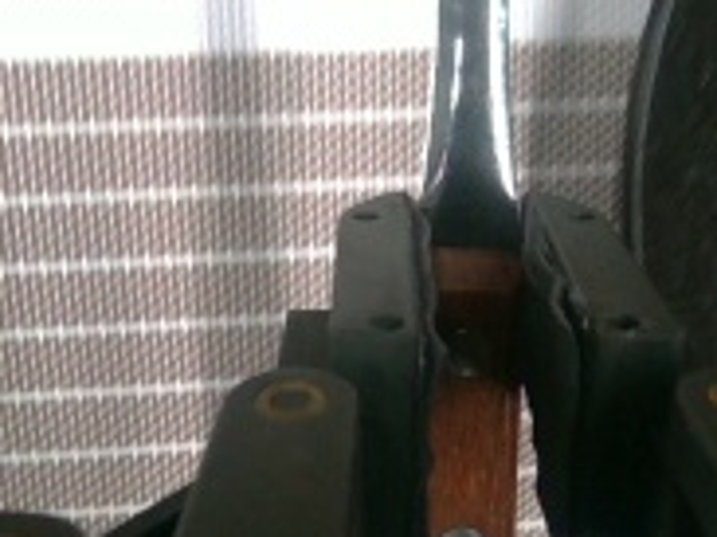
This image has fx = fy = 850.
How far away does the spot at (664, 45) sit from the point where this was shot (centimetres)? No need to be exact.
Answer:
13
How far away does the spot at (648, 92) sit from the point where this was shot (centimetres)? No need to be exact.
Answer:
14
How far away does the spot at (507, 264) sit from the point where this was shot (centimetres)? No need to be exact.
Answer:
9
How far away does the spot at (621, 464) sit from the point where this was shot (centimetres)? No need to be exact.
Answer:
8
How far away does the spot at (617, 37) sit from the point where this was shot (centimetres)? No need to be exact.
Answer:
16
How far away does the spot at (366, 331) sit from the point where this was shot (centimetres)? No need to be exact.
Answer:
7
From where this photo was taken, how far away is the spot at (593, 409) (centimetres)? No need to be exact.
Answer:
8
